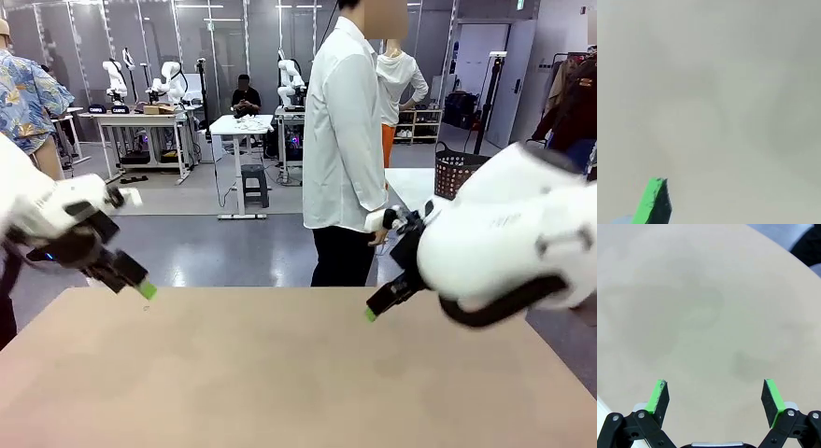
Judging by eye, pixel (679, 88) is 14.5 inches from the camera.
The scene depth at pixel (763, 36) is 15.1 inches.
Seen from the camera, pixel (783, 52) lies at a depth of 15.2 inches.
In the real scene, pixel (645, 79) and pixel (679, 88) are separated by 1.8 inches, point to point.
